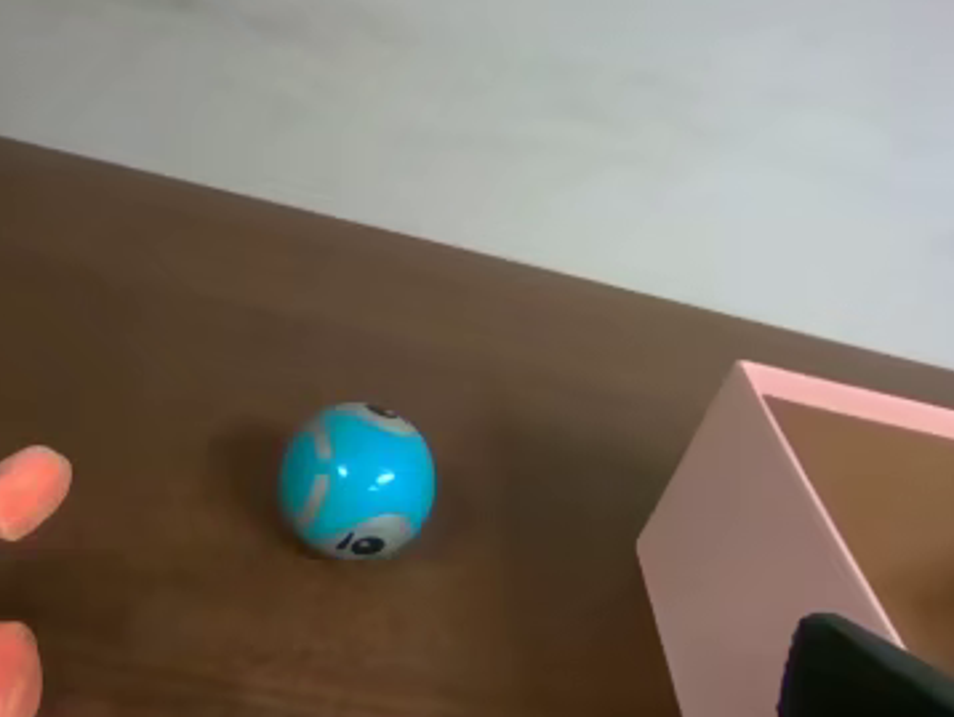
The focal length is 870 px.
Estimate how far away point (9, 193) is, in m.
0.534
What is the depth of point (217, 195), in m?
0.600
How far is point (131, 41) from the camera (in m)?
0.565
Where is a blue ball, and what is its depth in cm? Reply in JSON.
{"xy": [358, 486], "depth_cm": 31.0}
